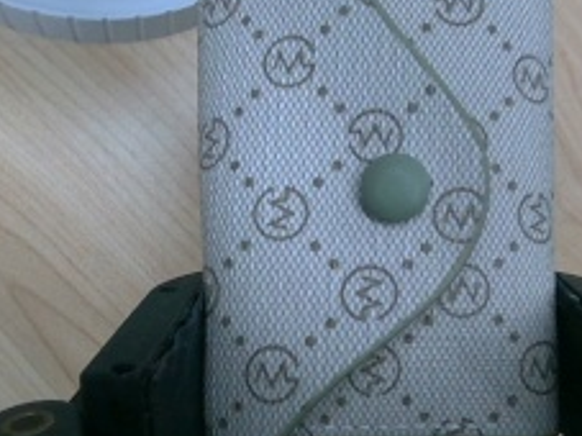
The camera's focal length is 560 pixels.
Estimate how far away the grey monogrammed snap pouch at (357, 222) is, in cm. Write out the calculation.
True size: about 5.2 cm
Opposite edges: (207, 224), (550, 220)
Apparent size = sqrt((550 - 207)^2 + (224 - 220)^2) = 343 px
Depth = focal length * true size / apparent size = 560 * 5.2 / 343 = 8.5 cm
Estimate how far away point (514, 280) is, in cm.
8.5
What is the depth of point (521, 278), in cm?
8.5
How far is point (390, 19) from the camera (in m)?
0.084
